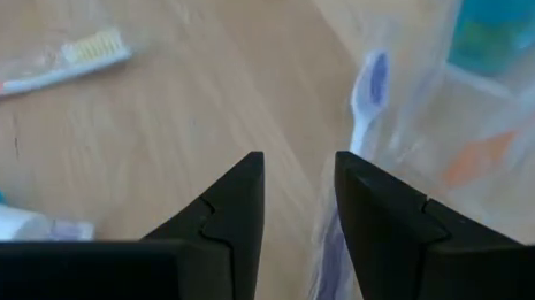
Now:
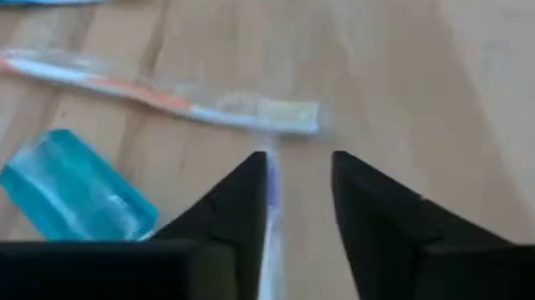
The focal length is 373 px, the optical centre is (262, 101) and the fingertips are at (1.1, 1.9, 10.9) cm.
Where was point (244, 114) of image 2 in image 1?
[58, 68]
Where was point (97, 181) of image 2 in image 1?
out of view
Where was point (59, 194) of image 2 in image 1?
out of view
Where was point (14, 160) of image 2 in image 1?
out of view
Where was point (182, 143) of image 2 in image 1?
[10, 121]
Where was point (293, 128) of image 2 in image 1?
[107, 60]
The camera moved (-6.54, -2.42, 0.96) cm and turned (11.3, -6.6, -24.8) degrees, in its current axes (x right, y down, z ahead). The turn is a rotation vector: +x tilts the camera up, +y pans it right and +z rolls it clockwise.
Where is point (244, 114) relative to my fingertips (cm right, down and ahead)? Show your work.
Match in image 1: (58, 68)
Lens distortion: small
With the camera's turn undone = (58, 68) rotated by (-11.3, 6.6, 24.8) degrees = (128, 71)
Disparity in x = 128 - 244 = -116 px
Pixels from centre = 128 - 262 = -134 px
Depth = (focal length × move right - pixels from centre × move ahead) / disparity = (373 × (-6.54) - (-134) × 0.96) / (-116) = (-2439.42 - (-128.64)) / (-116) = -2310.78 / (-116) = 19.9 cm
Right of the camera = (x - centre x) × depth / focal length = (244 - 262) × 19.9 / 373 = -1.0 cm
Down from the camera = (y - centre y) × depth / focal length = (114 - 101) × 19.9 / 373 = 0.7 cm
Offset = (right, down, depth) - fingertips = (-1.0, 0.7, 19.9) - (1.1, 1.9, 10.9) = (-2.1, -1.2, 9.0) cm
Between the fingers? no
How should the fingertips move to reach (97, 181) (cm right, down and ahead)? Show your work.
Match in image 1: out of view, so can't triangulate
Depth by eye ≈ 15.6 cm
Right of the camera = (x - centre x) × depth / focal length = (97 - 262) × 15.6 / 373 = -6.9 cm
Down from the camera = (y - centre y) × depth / focal length = (181 - 101) × 15.6 / 373 = 3.3 cm
Offset = (right, down, depth) - fingertips = (-6.9, 3.3, 15.6) - (1.1, 1.9, 10.9) = (-8.0, 1.4, 4.7) cm
Between the fingers? no
